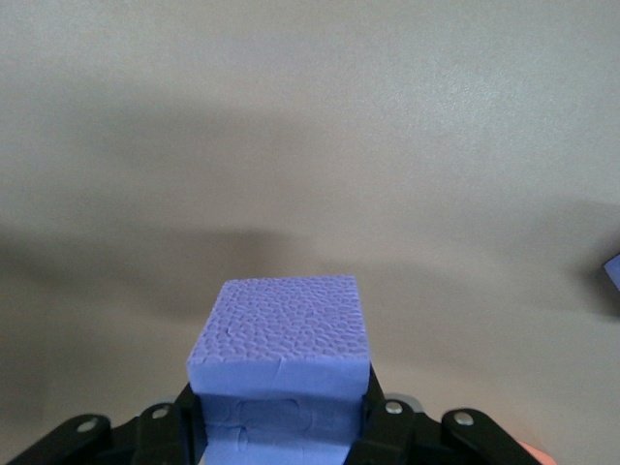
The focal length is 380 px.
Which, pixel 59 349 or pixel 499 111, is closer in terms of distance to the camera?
pixel 499 111

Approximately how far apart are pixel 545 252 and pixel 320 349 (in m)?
0.209

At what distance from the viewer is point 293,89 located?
0.222 meters

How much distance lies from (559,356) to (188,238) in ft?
0.943

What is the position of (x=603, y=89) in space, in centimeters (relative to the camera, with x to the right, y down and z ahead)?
(17.4, -8.7, 22.3)

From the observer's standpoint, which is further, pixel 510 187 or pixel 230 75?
pixel 510 187

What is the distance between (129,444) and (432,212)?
0.676ft

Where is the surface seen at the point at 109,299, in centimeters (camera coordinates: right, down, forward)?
(-14.5, 4.7, 26.7)

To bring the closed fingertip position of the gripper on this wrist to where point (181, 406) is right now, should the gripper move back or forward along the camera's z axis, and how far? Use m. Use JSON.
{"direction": "back", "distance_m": 0.047}

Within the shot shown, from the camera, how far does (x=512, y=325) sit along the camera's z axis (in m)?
0.273

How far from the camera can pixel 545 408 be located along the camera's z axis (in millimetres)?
297

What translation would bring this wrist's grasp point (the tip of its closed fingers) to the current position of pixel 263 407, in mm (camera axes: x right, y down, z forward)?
(-5, -4, -44)

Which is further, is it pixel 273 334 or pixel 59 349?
pixel 59 349

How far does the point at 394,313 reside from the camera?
0.886 feet

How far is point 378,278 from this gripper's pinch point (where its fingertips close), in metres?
0.116

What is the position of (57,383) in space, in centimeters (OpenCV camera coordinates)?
(-19.8, 11.6, 28.9)

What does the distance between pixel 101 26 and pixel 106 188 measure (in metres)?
0.094

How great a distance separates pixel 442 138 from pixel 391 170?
1.43 inches

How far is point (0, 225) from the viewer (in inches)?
9.81

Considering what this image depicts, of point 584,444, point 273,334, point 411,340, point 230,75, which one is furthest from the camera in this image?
point 584,444

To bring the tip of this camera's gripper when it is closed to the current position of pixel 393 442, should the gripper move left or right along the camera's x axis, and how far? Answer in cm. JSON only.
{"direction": "right", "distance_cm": 3.1}

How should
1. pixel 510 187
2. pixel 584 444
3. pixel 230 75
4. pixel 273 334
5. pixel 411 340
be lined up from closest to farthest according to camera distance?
pixel 273 334
pixel 230 75
pixel 510 187
pixel 411 340
pixel 584 444

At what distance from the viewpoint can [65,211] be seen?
24.6 centimetres

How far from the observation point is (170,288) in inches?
10.39

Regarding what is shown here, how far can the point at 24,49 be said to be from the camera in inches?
8.49

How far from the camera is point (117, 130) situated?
230 mm
